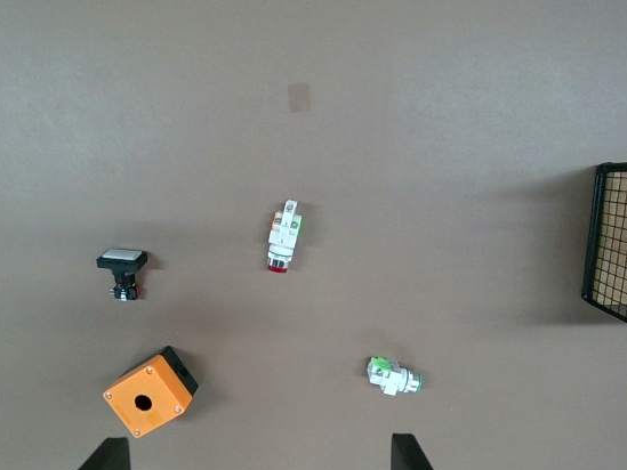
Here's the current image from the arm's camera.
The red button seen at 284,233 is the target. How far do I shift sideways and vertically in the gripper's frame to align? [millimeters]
It's 3 mm right and 84 mm up in the gripper's frame.
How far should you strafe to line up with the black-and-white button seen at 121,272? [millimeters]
Should be 190 mm left.
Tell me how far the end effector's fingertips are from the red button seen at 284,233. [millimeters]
The red button seen at 284,233 is 348 mm away.
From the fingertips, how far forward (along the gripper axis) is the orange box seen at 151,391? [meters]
Roughly 0.353 m ahead of the tips.
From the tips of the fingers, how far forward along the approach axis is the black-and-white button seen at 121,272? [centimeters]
36.0 cm ahead.
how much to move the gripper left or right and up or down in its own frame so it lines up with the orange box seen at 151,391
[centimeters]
To line the gripper up with the orange box seen at 151,391 in its own frame, it should move 15.7 cm left and 10.4 cm down.
